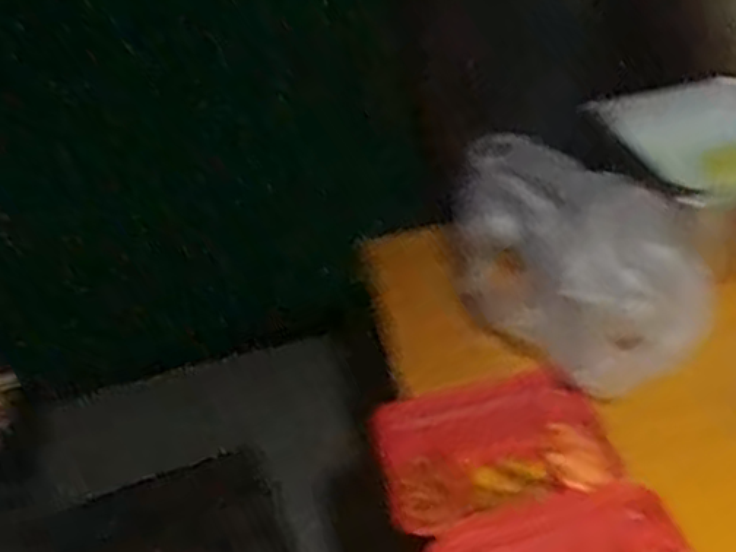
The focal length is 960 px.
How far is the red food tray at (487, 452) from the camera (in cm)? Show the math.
Edges: (383, 474), (599, 422)
Physical span ≈ 22.6 cm
Apparent span = sqrt((599 - 383)^2 + (474 - 422)^2) = 222 px
Distance = focal length * physical span / apparent span = 960 * 22.6 / 222 = 97.7 cm
